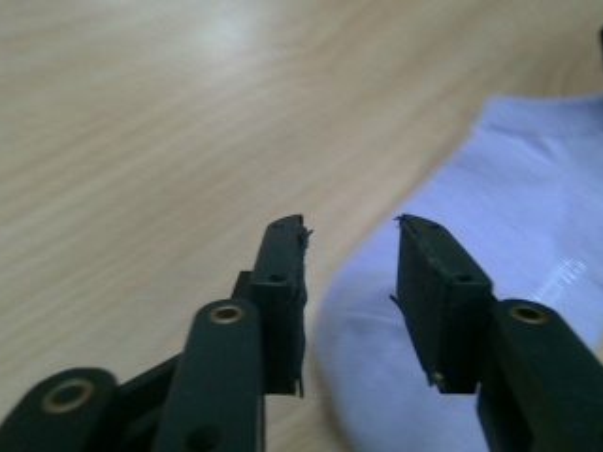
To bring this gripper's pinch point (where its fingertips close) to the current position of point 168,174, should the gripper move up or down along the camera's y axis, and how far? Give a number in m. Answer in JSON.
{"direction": "up", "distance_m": 0.029}

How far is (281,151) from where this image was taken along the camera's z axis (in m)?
0.183

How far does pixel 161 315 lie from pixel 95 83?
125 millimetres

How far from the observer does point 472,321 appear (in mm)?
71

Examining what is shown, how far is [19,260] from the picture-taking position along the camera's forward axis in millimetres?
150

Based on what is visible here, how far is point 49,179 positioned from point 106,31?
0.325 ft

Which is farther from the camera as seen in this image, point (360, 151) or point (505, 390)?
point (360, 151)

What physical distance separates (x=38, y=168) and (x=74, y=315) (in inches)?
2.75

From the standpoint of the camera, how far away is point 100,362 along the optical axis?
0.133 meters

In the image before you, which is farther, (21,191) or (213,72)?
(213,72)

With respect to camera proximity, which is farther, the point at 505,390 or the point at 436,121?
the point at 436,121

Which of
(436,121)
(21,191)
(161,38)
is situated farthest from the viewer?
(161,38)

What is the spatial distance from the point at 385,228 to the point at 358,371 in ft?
0.188

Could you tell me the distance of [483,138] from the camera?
193 millimetres

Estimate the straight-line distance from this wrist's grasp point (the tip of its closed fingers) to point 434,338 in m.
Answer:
0.043

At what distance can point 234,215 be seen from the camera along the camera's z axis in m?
0.164

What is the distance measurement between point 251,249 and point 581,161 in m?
0.160

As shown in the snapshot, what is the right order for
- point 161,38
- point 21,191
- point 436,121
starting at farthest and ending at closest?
point 161,38 → point 436,121 → point 21,191

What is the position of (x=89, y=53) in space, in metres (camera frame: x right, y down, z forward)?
(-0.108, -0.088, 0.209)

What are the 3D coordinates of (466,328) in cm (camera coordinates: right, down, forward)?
(2.9, 1.8, 7.1)

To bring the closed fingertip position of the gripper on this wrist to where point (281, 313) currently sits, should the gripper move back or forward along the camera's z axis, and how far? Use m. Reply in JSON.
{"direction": "back", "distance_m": 0.042}

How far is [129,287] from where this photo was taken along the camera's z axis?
0.147 metres

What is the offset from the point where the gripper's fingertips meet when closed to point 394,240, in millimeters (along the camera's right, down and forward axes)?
(25, -2, 49)

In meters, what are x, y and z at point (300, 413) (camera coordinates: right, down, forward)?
(0.000, 0.059, 0.128)

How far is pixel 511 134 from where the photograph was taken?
0.635ft

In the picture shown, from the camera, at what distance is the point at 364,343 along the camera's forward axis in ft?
0.463

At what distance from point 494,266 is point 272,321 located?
118mm
